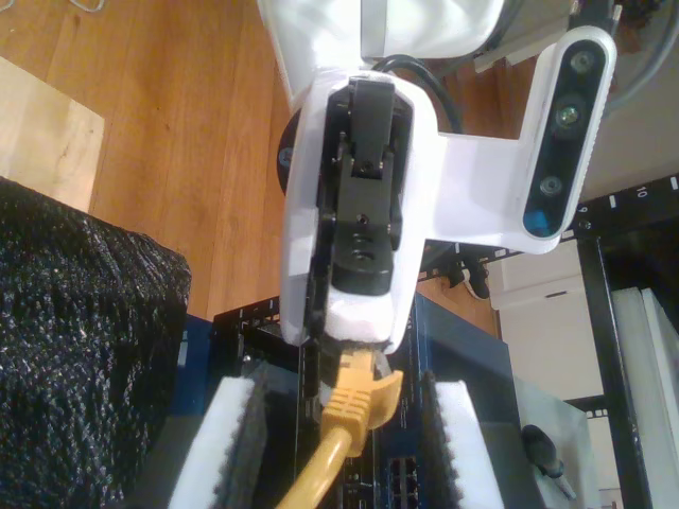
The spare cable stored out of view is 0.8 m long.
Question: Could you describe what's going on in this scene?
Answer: A white and black robot gripper, with a camera module on a side arm, is seen close up beside the plug end of a yellow cable. Behind it are a black metal rack with dark blue equipment and a wooden floor. A crinkled black surface fills the lower left, and two white-tipped gripper fingers reach in from the bottom.

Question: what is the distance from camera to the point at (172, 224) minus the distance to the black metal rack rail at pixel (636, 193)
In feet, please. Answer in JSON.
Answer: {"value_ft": 4.8}

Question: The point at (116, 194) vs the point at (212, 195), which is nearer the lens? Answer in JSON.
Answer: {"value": "point at (116, 194)"}

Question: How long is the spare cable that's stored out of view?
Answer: 0.8 m

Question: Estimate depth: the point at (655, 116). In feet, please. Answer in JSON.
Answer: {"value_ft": 11.9}

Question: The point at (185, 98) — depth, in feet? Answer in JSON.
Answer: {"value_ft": 7.1}

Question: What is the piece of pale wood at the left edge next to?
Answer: It is next to the shiny, crinkled black surface, just above it in the picture.

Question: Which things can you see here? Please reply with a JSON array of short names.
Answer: ["yellow cable with plug", "white and black robot gripper", "camera module with several lenses", "black metal rack", "crinkled black surface", "pale wood piece", "wooden floor", "black cable"]

